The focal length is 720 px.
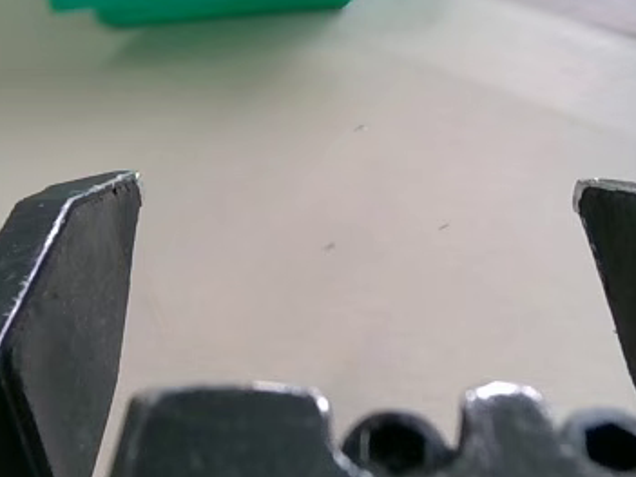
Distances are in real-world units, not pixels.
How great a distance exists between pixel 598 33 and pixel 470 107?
0.061 metres

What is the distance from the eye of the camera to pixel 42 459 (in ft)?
0.211

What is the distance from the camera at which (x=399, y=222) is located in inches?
7.37

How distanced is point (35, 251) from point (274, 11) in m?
0.196

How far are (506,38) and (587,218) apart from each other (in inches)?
5.86

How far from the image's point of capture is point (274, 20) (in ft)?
0.811

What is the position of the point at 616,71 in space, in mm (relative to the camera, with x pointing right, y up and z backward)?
(94, 53, -223)

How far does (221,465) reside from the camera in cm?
5.0

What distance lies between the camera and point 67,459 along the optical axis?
0.228ft

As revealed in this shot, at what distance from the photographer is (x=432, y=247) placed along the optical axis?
0.181 m

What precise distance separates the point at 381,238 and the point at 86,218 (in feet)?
0.370

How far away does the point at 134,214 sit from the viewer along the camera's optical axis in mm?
102

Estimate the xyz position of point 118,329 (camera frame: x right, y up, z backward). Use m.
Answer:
(-0.025, -0.011, -0.090)

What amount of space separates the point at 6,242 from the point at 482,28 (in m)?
0.200

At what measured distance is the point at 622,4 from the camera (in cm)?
24.7

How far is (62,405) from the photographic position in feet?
0.225

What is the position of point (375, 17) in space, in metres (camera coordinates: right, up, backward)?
(0.020, 0.076, -0.242)
